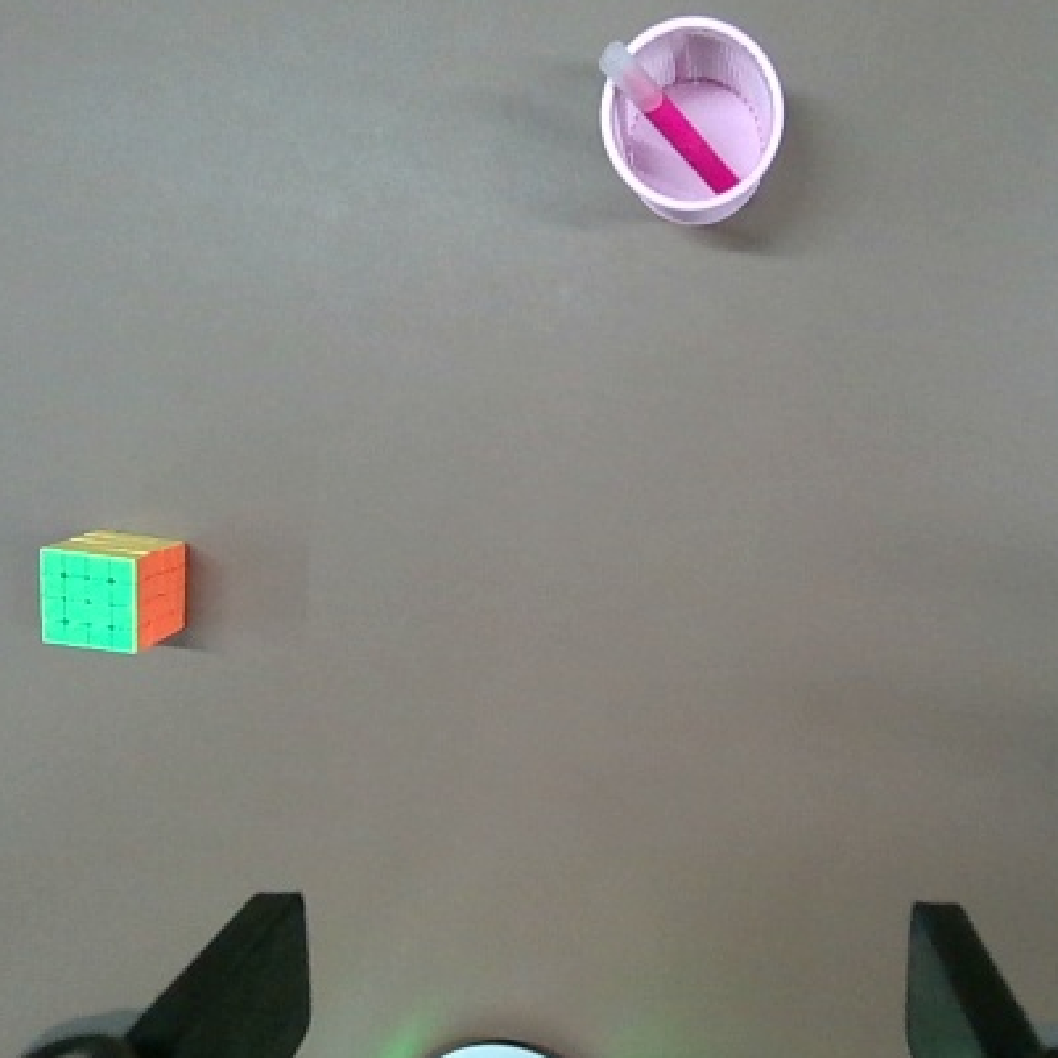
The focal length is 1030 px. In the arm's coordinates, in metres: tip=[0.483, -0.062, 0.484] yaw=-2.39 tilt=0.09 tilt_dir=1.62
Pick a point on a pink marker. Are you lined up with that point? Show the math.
Pink marker: at (631, 80)
Going straight down, the gripper lands at: (699, 553)
Gap right in the picture ≈ -0.025 m
Gap up in the picture ≈ 0.246 m
Picture right, in the arm's axes = (cos(yaw), sin(yaw)) = (cos(-2.39), sin(-2.39)) = (-0.731, -0.683)
Picture up, in the arm's axes = (-sin(yaw), cos(yaw)) = (0.683, -0.731)
Move = gap right × picture right + gap up × picture up = -0.025 × (-0.731, -0.683) + 0.246 × (0.683, -0.731) = (0.186, -0.163) m
New position = tip + move = (0.483, -0.062) + (0.186, -0.163) = (0.669, -0.225) m
Length of the move = √(0.186² + (-0.163)²) = 0.247 m
Lined up (within 0.02 m)? 0.247 ≥ 0.02, so no
